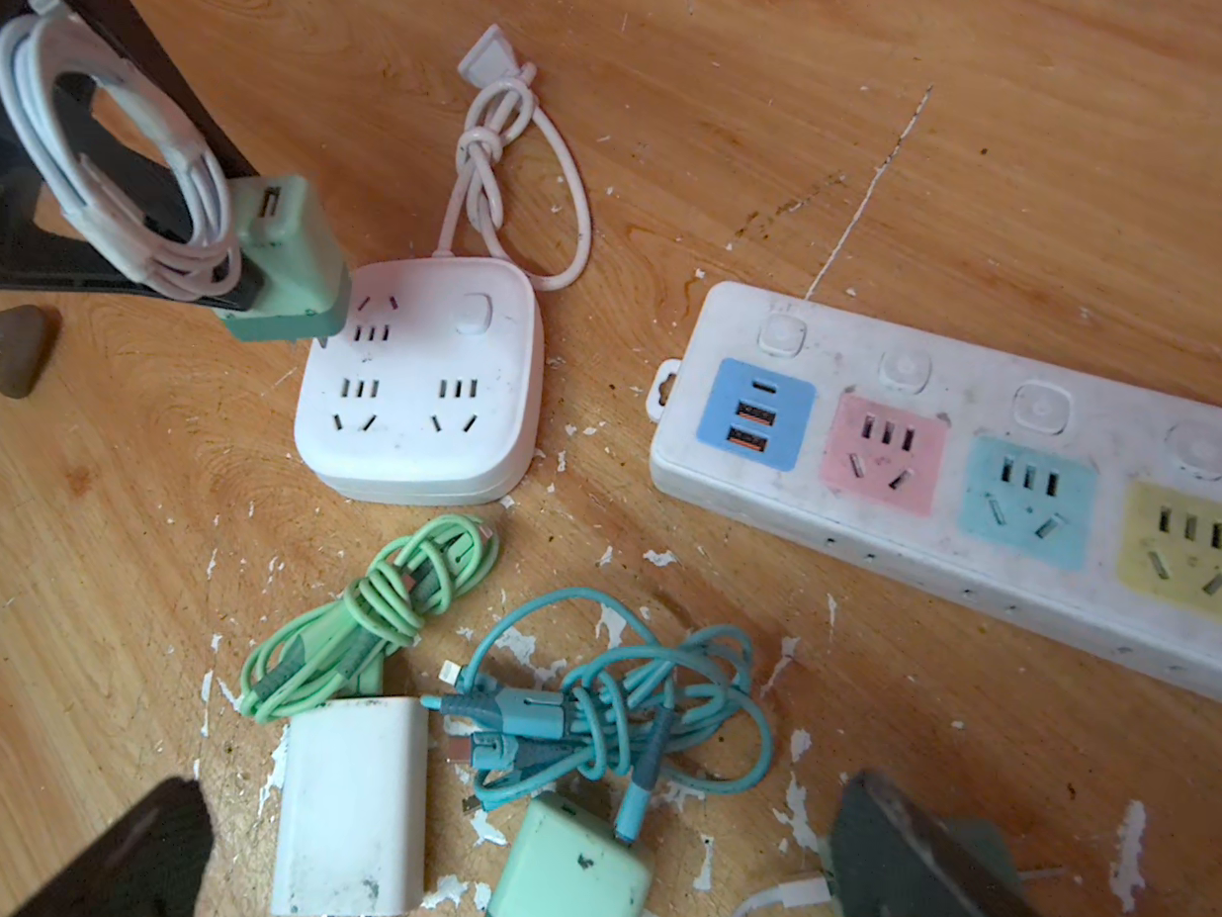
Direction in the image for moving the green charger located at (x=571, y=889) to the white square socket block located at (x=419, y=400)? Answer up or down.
up

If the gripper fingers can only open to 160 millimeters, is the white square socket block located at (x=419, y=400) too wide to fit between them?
No.

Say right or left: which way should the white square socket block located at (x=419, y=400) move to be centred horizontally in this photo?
right

